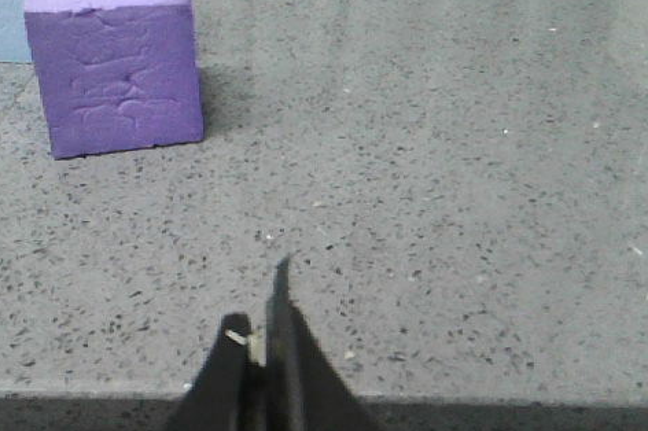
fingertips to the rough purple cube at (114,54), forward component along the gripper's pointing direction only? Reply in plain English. The axial distance from the jaws to the rough purple cube at (114,54) is 0.147 metres.
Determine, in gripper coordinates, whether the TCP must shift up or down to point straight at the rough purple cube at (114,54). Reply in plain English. To aim directly at the rough purple cube at (114,54), the end effector must shift, in its own frame, up.
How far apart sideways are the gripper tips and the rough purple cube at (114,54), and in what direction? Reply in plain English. To be in line with the rough purple cube at (114,54), the fingertips should slide 0.053 metres left.
